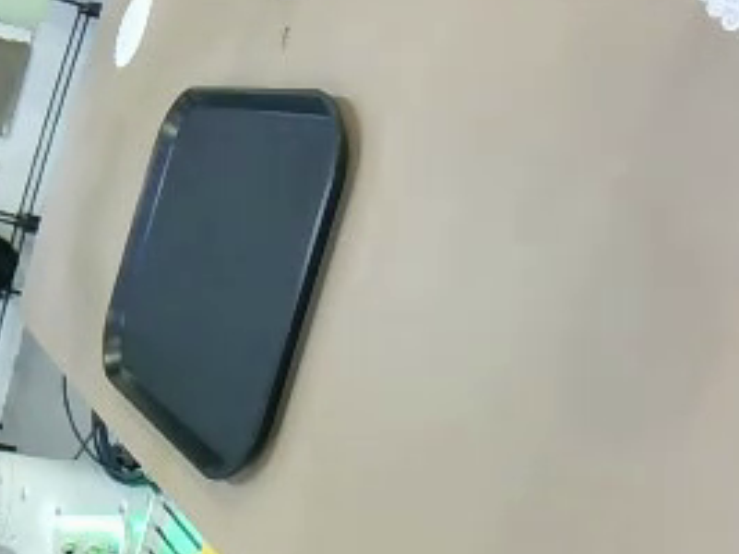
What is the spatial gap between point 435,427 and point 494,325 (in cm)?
6.0

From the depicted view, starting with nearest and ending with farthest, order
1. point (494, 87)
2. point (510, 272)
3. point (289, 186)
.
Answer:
point (510, 272), point (494, 87), point (289, 186)

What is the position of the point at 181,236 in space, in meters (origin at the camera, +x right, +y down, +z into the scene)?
(-0.152, -0.033, 0.804)

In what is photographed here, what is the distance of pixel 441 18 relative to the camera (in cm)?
56.8

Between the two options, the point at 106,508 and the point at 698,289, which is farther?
the point at 106,508

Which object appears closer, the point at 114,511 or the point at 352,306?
the point at 352,306

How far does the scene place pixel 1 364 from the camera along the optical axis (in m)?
4.453

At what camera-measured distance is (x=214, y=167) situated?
2.555ft

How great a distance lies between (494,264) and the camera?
1.572 feet

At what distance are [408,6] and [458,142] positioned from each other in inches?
4.78

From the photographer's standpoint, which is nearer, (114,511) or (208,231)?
(208,231)

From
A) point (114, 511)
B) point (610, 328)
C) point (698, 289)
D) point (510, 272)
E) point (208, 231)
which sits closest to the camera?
point (698, 289)

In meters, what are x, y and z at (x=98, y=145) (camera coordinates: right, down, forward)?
(-0.301, -0.150, 1.088)

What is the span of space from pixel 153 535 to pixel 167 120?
0.467 m

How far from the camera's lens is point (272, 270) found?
655 mm

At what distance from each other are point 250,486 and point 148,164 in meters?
0.412

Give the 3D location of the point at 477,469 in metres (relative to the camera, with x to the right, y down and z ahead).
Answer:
(0.050, 0.088, 0.453)

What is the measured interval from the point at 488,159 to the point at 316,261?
15.0 cm

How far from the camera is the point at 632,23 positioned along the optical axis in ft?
1.431

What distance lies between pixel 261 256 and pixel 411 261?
169mm

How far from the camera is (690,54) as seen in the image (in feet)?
1.327

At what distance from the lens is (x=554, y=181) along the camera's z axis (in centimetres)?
45.8

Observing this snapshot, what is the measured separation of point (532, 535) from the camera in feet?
1.358
